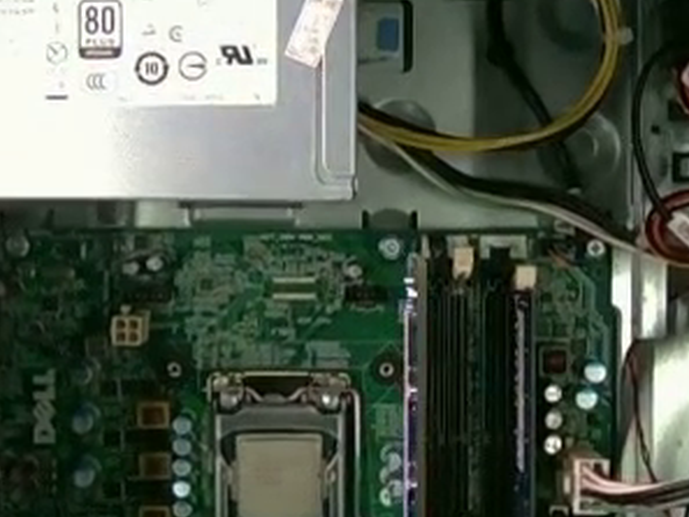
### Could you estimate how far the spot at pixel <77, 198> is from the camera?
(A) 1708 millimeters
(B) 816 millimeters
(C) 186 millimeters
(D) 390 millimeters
C

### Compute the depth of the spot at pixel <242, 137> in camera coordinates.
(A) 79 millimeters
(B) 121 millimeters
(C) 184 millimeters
C

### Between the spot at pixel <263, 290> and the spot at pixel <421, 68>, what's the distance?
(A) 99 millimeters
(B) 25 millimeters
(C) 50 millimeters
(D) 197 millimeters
A

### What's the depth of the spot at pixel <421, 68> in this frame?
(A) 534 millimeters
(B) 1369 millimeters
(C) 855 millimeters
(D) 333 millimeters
D

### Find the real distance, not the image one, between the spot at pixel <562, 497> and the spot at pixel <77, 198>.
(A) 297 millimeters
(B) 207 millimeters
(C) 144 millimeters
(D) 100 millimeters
B

